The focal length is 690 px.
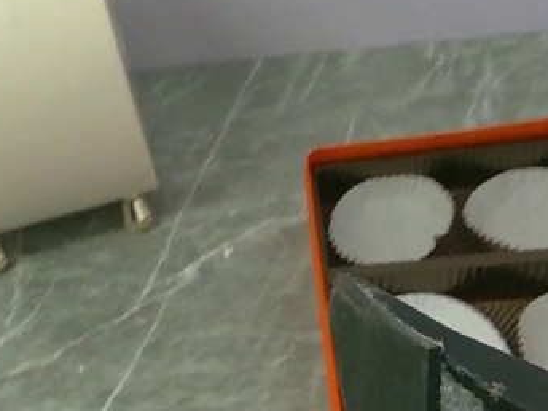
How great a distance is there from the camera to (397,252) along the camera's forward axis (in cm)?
48.6

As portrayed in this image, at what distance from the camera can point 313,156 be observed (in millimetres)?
517

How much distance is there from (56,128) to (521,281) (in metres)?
0.308

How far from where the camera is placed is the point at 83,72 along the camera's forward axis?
0.414 metres

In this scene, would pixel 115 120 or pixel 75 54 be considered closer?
pixel 75 54

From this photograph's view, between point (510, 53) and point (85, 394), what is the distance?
0.478 meters

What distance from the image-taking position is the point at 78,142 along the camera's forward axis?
440mm

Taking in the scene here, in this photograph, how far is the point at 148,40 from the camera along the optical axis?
700 mm

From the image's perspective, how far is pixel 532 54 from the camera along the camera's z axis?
66.0 cm

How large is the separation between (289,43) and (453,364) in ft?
2.070

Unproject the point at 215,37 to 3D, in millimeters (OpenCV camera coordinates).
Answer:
(-61, -169, 696)

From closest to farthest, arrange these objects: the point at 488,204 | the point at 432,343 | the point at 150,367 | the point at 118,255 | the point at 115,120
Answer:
the point at 432,343 < the point at 115,120 < the point at 150,367 < the point at 488,204 < the point at 118,255

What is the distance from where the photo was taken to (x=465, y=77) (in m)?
0.650

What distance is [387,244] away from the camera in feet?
1.613

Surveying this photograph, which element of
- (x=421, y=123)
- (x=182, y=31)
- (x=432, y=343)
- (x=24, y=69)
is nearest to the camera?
(x=432, y=343)

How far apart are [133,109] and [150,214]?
137mm

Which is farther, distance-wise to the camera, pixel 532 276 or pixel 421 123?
pixel 421 123

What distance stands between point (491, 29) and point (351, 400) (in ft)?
2.013

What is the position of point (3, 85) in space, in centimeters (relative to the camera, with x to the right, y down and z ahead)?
(-16.6, -7.4, 40.4)

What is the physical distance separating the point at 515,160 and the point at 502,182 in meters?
0.021

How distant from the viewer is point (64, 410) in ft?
1.491

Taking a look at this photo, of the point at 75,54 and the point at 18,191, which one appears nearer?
the point at 75,54

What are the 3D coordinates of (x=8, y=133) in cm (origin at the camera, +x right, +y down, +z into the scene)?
(-16.9, -4.6, 42.0)
